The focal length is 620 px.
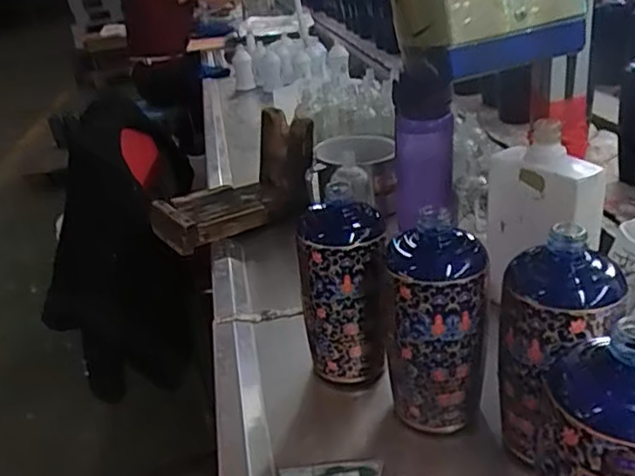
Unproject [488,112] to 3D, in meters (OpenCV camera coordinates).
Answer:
(0.336, -0.249, 1.216)

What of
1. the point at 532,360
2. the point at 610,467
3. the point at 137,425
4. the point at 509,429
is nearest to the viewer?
the point at 610,467

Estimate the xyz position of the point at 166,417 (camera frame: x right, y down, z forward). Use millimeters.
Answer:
(-373, 442, 1521)

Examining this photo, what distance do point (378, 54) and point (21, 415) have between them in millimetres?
1435

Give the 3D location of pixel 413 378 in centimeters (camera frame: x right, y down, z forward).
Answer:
(7.7, 11.4, 50.0)

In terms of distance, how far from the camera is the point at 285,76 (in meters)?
1.678

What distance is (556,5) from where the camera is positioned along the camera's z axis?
21.19 inches

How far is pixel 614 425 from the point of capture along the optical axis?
320 mm

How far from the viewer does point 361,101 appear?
44.94 inches

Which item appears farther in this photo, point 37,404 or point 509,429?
point 37,404

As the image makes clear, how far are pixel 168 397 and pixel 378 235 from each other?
112.5cm

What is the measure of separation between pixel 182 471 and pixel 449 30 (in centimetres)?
104.7

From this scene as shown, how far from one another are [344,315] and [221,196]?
46.6 cm

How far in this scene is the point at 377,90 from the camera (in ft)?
3.977

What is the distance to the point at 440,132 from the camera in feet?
2.558

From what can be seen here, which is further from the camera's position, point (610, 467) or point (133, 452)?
point (133, 452)

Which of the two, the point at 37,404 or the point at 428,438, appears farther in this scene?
the point at 37,404

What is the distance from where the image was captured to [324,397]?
0.598m

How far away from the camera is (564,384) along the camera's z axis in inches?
13.54

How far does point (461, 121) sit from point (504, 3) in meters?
0.417

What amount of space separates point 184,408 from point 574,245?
4.111ft

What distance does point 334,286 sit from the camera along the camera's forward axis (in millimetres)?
535

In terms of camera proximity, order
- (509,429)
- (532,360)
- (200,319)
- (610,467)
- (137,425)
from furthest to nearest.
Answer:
(137,425)
(200,319)
(509,429)
(532,360)
(610,467)
